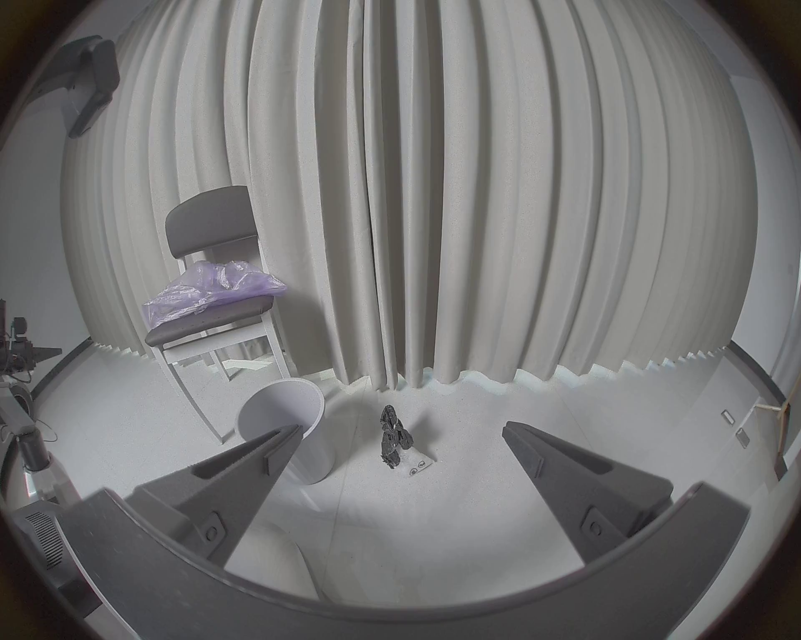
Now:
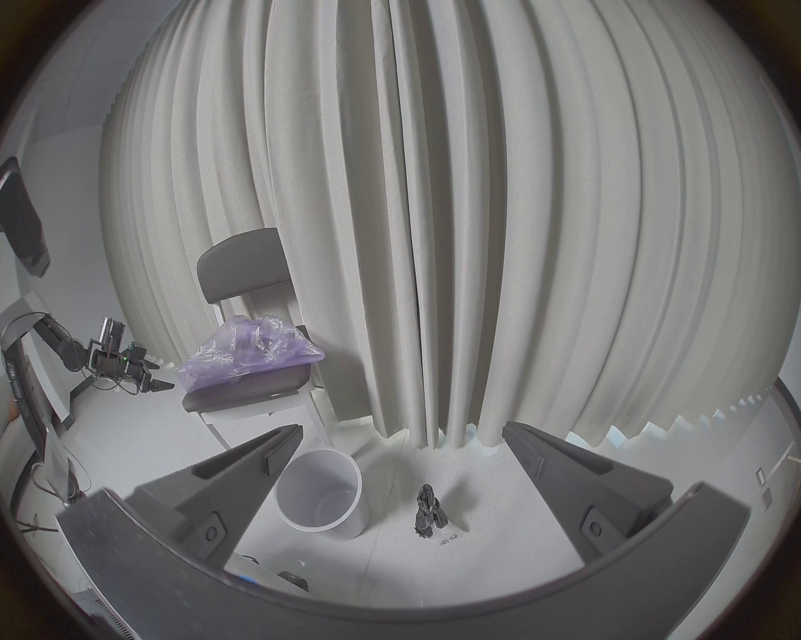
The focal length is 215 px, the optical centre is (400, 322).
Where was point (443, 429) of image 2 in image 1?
[402, 371]
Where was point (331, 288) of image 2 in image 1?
[294, 233]
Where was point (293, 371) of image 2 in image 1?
[257, 300]
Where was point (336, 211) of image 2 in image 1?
[303, 163]
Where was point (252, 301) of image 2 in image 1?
[214, 256]
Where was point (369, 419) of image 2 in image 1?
[330, 371]
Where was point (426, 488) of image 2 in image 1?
[388, 409]
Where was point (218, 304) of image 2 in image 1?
[182, 258]
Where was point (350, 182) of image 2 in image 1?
[318, 135]
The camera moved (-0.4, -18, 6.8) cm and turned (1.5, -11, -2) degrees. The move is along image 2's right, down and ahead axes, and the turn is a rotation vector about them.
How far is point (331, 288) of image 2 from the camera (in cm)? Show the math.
In image 1: (294, 233)
Lens distortion: too large to triangulate
Estimated depth ≈ 61.2 cm
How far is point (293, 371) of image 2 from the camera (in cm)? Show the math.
In image 1: (257, 300)
Lens distortion: too large to triangulate
Estimated depth ≈ 50.0 cm
